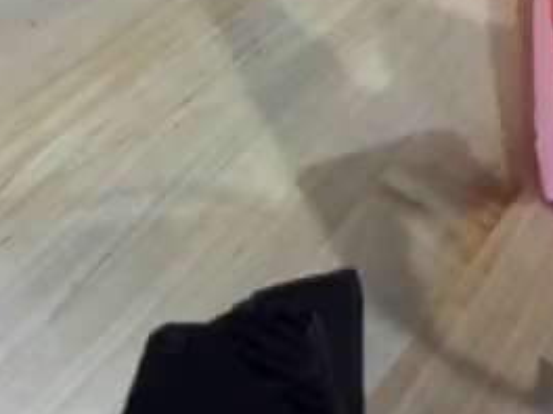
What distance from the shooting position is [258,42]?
312mm

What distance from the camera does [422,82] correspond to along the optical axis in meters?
0.322

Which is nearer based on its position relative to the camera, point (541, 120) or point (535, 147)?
point (541, 120)

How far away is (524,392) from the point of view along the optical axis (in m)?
0.259

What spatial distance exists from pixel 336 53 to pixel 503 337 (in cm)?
13.5

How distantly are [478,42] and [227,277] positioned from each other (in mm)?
170

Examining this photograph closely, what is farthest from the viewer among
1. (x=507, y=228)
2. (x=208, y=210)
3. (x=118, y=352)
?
(x=507, y=228)

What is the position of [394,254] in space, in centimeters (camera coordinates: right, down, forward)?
(4.4, 1.7, 27.6)

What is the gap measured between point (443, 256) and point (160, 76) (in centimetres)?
12.5

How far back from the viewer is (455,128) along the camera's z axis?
31.3 centimetres

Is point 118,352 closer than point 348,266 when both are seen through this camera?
Yes

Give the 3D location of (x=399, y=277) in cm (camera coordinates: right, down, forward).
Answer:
(4.4, 2.5, 27.1)

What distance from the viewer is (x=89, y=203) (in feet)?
0.852

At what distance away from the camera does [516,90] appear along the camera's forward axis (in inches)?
13.12

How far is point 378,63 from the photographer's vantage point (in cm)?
32.2

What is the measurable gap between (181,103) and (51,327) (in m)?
0.096

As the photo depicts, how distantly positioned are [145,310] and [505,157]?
0.530 ft

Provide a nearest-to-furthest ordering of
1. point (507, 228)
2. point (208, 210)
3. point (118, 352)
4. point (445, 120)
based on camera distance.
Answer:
point (118, 352) → point (208, 210) → point (507, 228) → point (445, 120)

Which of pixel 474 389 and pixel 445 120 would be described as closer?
pixel 474 389

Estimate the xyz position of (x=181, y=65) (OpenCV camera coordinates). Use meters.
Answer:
(-0.035, -0.053, 0.297)

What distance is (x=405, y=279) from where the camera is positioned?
271mm

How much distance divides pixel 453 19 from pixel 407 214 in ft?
0.366

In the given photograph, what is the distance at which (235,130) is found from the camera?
288 mm
